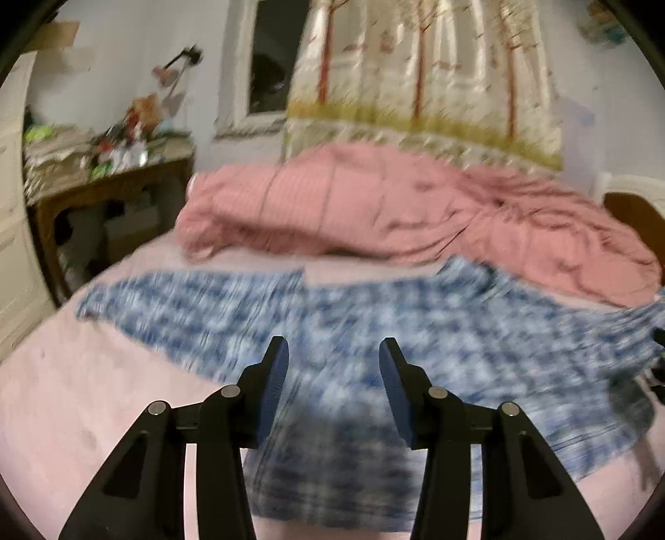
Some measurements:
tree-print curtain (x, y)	(416, 75)
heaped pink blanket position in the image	(353, 208)
